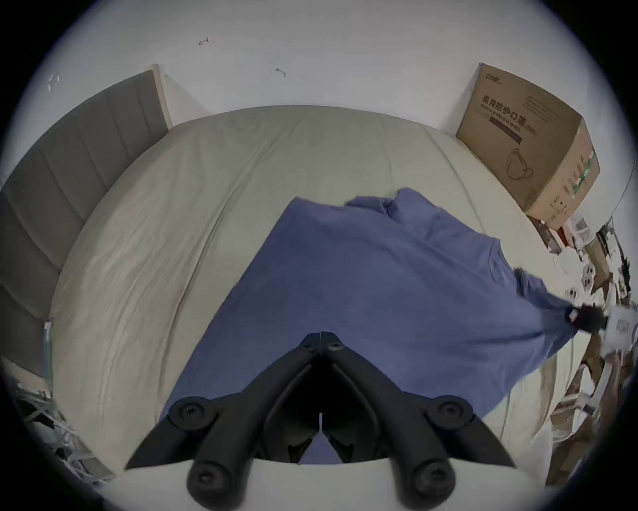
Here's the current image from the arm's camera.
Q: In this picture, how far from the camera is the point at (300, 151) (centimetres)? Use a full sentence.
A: From the lens, the point at (300, 151) is about 38.3 centimetres away.
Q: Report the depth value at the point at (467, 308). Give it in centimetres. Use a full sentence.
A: The point at (467, 308) sits 19.8 centimetres from the camera.
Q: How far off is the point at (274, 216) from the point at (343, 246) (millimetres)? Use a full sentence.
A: distance from the point at (343, 246) to the point at (274, 216) is roughly 110 millimetres
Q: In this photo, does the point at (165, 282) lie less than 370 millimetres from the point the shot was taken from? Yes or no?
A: Yes.
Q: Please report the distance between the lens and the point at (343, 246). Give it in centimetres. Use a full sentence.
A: Relative to the camera, the point at (343, 246) sits at a depth of 23.5 centimetres.
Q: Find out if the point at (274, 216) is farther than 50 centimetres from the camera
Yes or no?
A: No.
